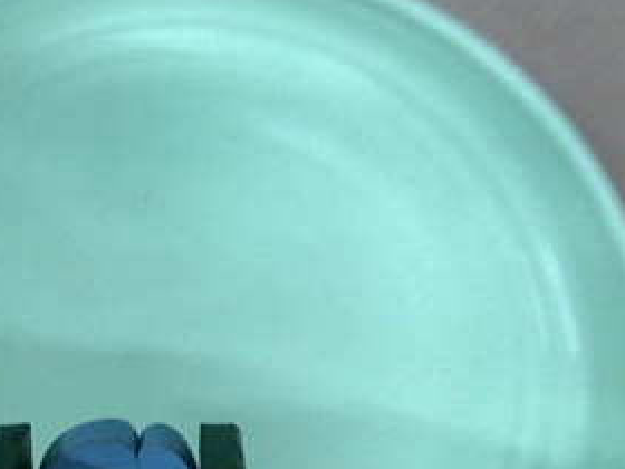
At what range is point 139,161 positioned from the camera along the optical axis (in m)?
0.186

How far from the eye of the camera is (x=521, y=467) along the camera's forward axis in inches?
8.17

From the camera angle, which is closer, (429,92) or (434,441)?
(429,92)

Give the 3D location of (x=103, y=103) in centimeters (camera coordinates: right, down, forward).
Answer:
(-4.5, -2.8, 18.3)

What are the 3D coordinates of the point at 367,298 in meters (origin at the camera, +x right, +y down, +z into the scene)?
(0.011, 0.014, 0.200)

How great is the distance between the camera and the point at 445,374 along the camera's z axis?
205 millimetres

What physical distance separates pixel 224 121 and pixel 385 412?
0.248ft

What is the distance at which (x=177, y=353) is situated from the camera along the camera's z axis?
0.646 ft

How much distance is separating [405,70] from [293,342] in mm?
65

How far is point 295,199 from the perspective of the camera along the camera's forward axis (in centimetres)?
19.3

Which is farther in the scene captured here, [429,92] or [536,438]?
[536,438]

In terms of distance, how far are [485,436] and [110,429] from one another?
0.093 metres

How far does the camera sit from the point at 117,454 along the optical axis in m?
0.148

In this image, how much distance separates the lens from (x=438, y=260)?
19.9 cm

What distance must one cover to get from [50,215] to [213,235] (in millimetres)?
37

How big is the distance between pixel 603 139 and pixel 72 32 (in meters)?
0.120

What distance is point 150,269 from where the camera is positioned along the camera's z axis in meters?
0.192

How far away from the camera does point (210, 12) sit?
176 millimetres

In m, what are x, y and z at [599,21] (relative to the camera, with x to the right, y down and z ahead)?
(0.062, -0.047, 0.198)

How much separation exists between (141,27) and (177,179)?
0.034 m
